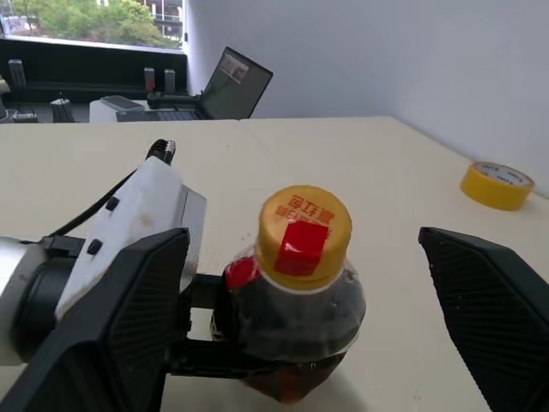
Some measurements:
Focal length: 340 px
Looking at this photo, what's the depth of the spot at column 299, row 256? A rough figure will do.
about 0.10 m

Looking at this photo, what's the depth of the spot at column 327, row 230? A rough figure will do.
about 0.10 m

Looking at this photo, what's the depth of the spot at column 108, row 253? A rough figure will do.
about 0.10 m

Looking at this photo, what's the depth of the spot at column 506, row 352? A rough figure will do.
about 0.07 m

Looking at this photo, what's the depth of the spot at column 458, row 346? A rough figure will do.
about 0.08 m

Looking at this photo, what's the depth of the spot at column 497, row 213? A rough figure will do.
about 0.47 m

